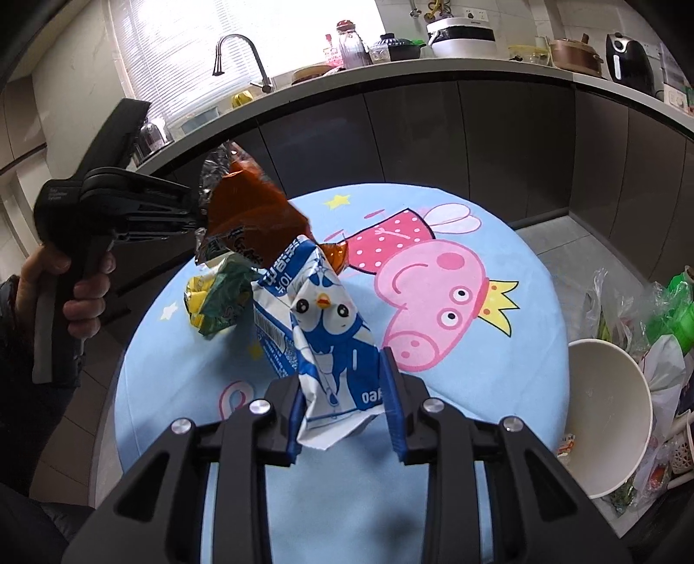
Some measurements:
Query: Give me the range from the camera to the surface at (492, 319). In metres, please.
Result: 0.195 m.
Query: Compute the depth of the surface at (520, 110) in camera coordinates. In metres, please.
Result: 0.703 m.
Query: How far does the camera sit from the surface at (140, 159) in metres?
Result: 0.850 m.
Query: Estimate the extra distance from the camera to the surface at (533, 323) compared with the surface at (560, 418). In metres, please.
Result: 0.054 m.
